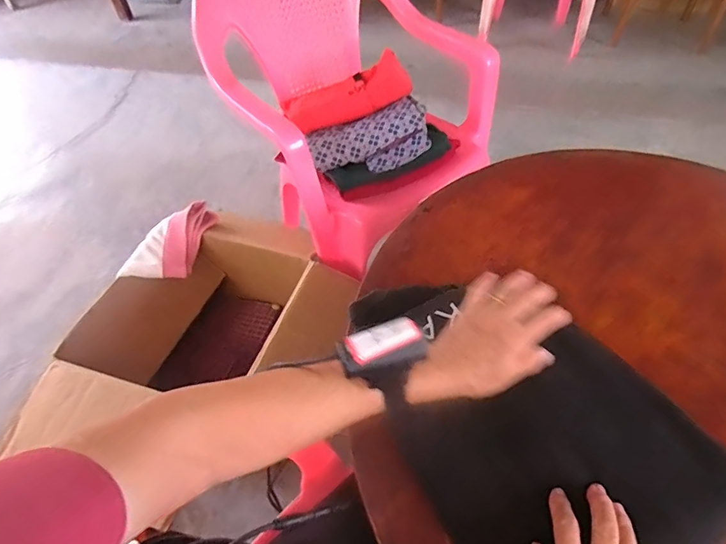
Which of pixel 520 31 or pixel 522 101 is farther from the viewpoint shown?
pixel 520 31

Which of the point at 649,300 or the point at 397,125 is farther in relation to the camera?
the point at 397,125

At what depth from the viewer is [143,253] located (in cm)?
90.6

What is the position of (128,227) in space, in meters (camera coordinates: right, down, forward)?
(-0.697, -0.135, 1.414)

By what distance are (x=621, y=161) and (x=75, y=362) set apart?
968 mm

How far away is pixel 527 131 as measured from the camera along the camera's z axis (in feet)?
5.13

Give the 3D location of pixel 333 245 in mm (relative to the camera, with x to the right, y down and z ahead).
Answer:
(-57, -54, 922)

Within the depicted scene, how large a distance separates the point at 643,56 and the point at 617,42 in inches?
5.85

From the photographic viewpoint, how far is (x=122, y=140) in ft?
5.52

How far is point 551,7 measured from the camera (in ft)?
7.27

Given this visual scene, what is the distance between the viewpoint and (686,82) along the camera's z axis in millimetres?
1680

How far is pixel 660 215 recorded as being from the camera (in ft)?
2.10

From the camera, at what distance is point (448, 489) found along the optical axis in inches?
16.40

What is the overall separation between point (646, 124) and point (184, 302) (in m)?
1.60

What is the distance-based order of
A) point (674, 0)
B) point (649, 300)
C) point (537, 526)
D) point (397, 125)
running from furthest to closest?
point (674, 0), point (397, 125), point (649, 300), point (537, 526)

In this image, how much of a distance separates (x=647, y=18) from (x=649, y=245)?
2.17 meters

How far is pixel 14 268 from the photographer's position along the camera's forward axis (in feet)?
4.24

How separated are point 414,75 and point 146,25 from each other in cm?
121.4

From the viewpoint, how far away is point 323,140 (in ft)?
2.87

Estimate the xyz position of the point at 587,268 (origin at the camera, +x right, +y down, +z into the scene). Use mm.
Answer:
(308, -5, 585)

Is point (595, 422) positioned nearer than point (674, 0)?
Yes

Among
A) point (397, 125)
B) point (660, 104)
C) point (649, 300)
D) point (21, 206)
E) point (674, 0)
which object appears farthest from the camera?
point (674, 0)

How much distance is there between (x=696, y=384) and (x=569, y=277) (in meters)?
0.19
